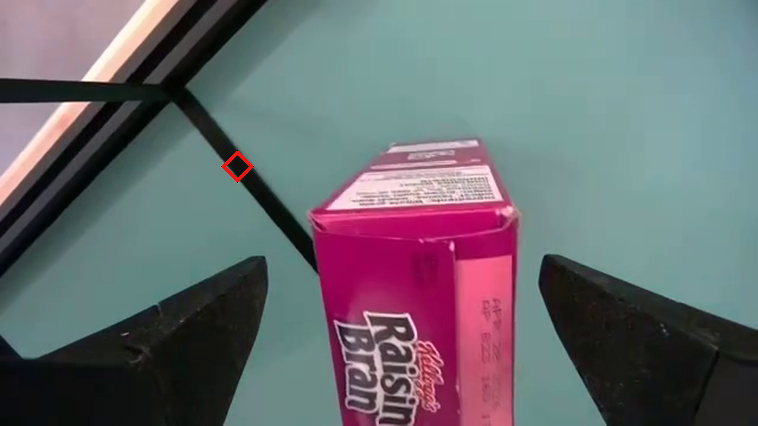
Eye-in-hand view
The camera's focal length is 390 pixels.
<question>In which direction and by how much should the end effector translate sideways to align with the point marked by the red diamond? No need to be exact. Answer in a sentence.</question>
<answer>I'd say 98 millimetres to the left.</answer>
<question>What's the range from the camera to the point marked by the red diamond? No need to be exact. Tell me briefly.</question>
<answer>About 227 millimetres from the camera.</answer>
